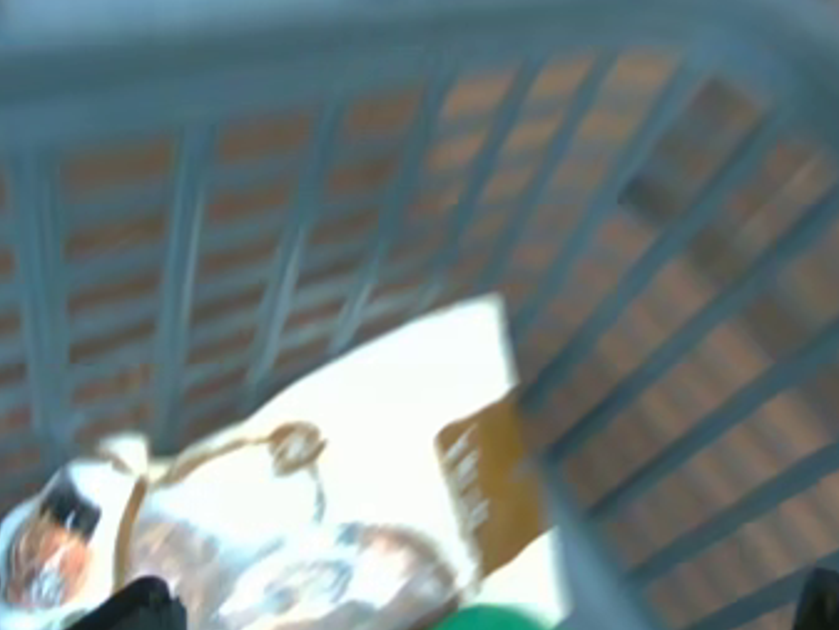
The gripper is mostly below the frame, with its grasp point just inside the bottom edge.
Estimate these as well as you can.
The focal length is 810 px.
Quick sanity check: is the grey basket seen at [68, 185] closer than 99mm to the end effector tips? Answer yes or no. no
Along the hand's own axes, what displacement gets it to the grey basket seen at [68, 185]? 86mm to the left, then 24mm up, then 103mm forward
